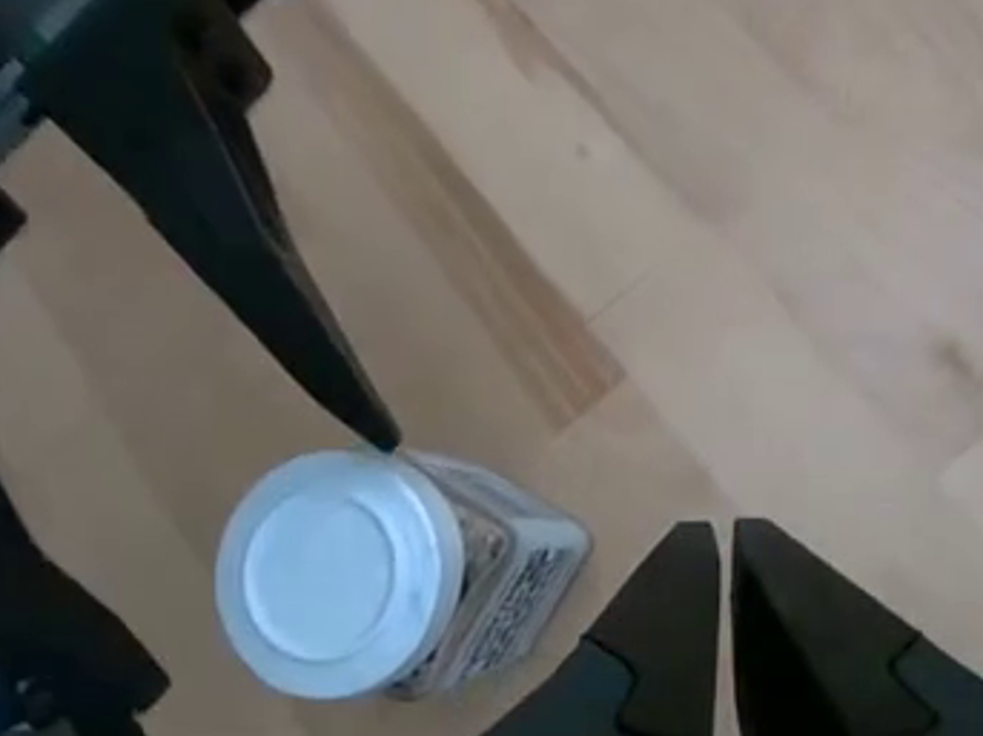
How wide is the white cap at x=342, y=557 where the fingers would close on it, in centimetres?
4.7
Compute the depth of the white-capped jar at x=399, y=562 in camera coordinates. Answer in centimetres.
16.5
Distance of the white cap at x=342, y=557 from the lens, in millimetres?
167
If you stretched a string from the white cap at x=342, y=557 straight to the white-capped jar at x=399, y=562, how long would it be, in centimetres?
1.1
